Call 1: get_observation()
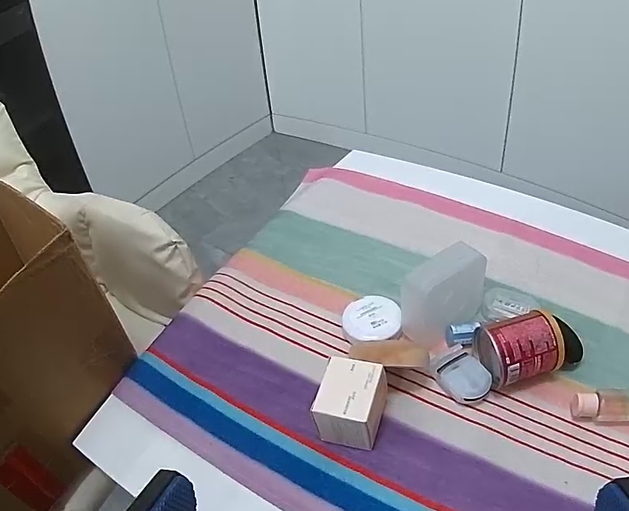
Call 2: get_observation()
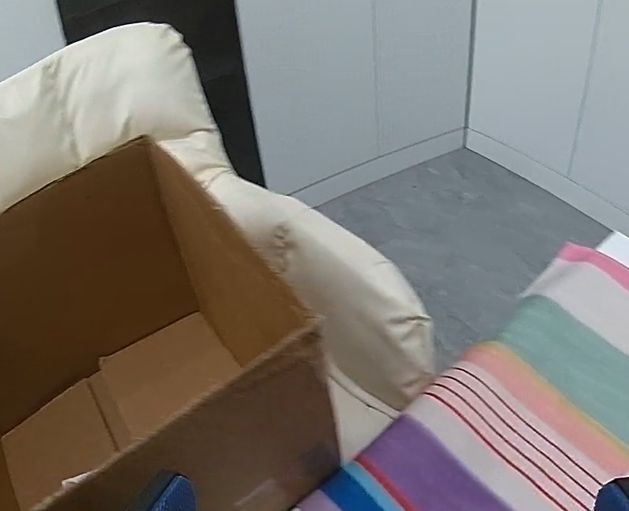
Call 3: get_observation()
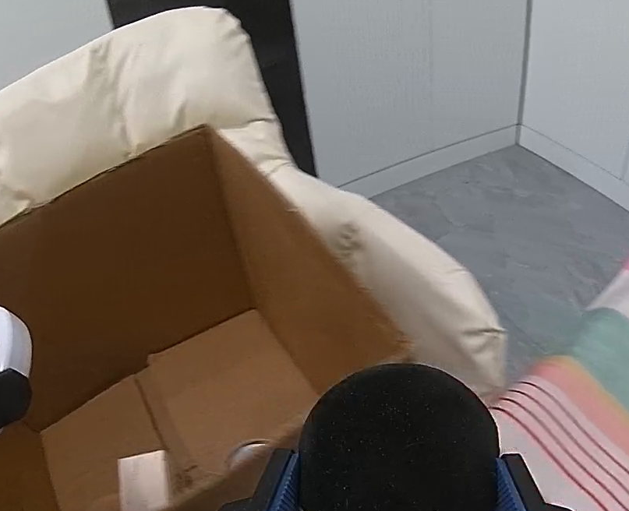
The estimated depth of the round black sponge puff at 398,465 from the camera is 10 cm.
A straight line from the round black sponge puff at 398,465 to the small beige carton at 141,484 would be 29 cm long.
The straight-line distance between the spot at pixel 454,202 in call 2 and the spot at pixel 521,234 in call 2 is 23 cm.
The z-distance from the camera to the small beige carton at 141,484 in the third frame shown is 32 cm.
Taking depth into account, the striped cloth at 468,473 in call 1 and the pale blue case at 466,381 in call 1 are 8 cm apart.
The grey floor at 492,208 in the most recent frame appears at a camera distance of 128 cm.
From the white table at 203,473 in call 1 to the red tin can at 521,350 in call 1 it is 28 cm.
